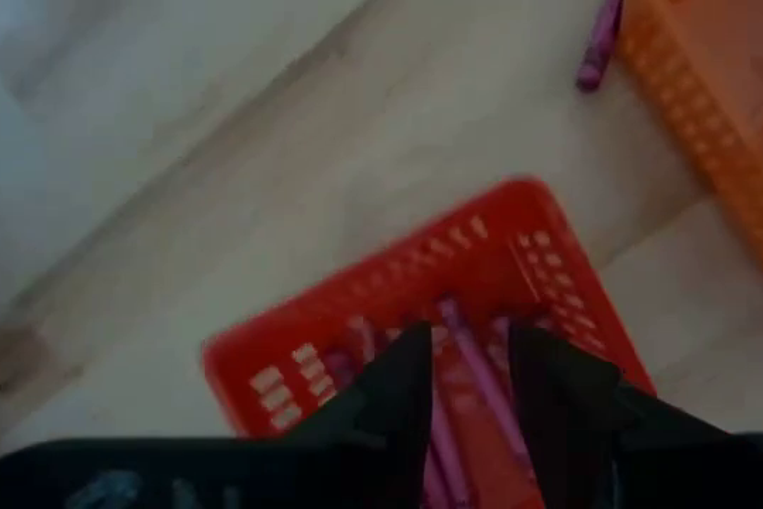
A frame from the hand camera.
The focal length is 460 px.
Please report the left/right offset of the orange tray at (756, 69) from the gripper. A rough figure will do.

Right by 4 inches.

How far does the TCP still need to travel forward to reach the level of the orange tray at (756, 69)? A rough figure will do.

3 inches.

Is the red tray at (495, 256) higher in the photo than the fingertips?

Yes.

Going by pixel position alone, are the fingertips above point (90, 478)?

Yes.

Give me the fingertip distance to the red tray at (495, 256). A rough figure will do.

3 inches.

